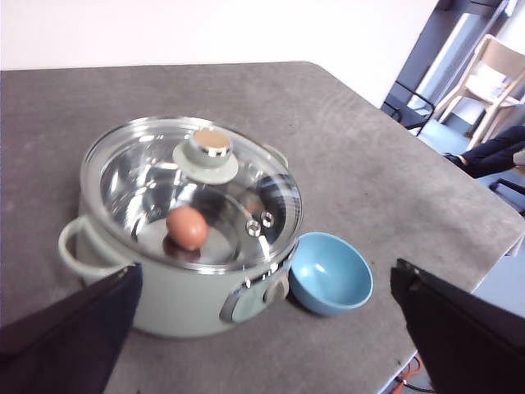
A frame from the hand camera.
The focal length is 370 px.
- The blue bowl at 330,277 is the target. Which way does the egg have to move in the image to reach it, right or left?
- right
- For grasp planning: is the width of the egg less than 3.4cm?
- no
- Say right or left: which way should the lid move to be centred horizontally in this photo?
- right
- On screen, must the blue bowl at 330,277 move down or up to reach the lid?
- up
